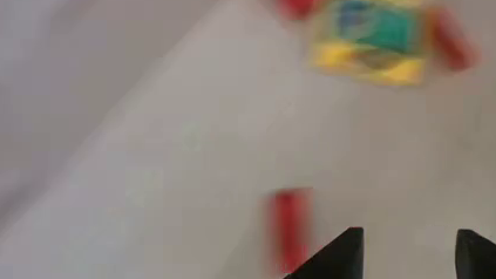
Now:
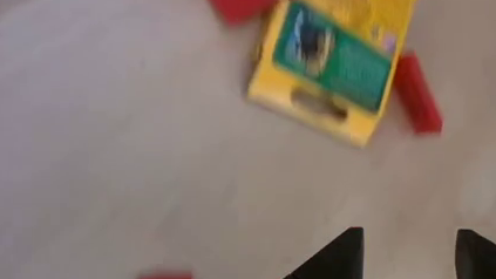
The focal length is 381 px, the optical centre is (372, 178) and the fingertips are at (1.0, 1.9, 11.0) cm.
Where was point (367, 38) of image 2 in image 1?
[398, 4]
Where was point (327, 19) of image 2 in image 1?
out of view
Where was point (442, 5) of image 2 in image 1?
out of view
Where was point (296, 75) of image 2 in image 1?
[344, 43]
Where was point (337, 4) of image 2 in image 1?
out of view
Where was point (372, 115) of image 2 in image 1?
[412, 61]
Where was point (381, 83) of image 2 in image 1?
[416, 36]
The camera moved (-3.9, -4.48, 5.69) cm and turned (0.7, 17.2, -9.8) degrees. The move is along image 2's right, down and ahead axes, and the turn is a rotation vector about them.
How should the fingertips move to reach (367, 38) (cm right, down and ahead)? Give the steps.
Same point in image 1: (398, 4)
Lens distortion: small
With the camera's turn undone = (398, 4) rotated by (-0.7, -17.2, 9.8) degrees = (312, 4)
Shift in x = 312 − 367 = -55 px
Pixels from centre = 312 − 372 = -60 px
Depth = (focal length × move right − pixels from centre × move ahead) / shift = (381 × (-3.9) − (-60) × 5.69) / (-55) = (-1485.9 − (-341.4)) / (-55) = -1144.5 / (-55) = 20.8 cm
Right of the camera = (x − centre x) × depth / focal length = (367 − 372) × 20.8 / 381 = -0.3 cm
Down from the camera = (y − centre y) × depth / focal length = (38 − 178) × 20.8 / 381 = -7.6 cm
From the fingertips = (right, down, depth) − fingertips = (-0.3, -7.6, 20.8) − (1.0, 1.9, 11.0) = (-1.3, -9.5, 9.8) cm
Between the fingers? no
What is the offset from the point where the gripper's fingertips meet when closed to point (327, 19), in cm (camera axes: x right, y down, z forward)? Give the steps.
Same point in image 1: out of view, so can't triangulate
Depth by eye ≈ 18.4 cm
Right of the camera = (x − centre x) × depth / focal length = (327 − 372) × 18.4 / 381 = -2.2 cm
Down from the camera = (y − centre y) × depth / focal length = (19 − 178) × 18.4 / 381 = -7.7 cm
From the fingertips = (right, down, depth) − fingertips = (-2.2, -7.7, 18.4) − (1.0, 1.9, 11.0) = (-3.2, -9.6, 7.4) cm
Between the fingers? no
